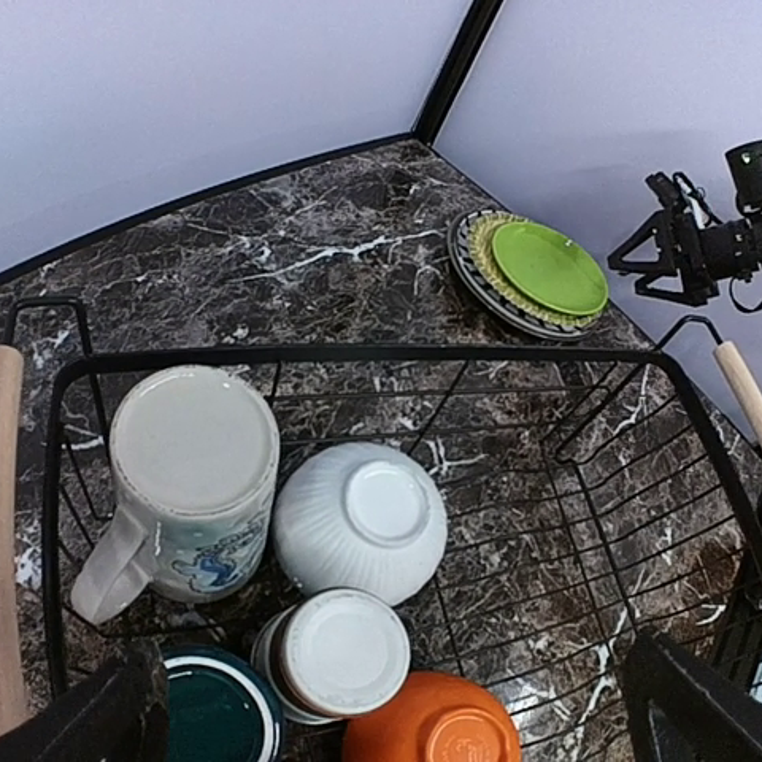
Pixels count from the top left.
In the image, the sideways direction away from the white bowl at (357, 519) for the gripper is right.
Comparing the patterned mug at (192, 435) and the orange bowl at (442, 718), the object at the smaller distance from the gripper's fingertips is the patterned mug.
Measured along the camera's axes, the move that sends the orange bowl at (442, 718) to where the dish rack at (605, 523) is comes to 177 millimetres to the right, 53 millimetres up and 215 millimetres forward.
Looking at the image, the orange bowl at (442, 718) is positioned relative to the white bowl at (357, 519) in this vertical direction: down.
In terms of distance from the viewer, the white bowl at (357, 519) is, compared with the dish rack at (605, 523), closer.
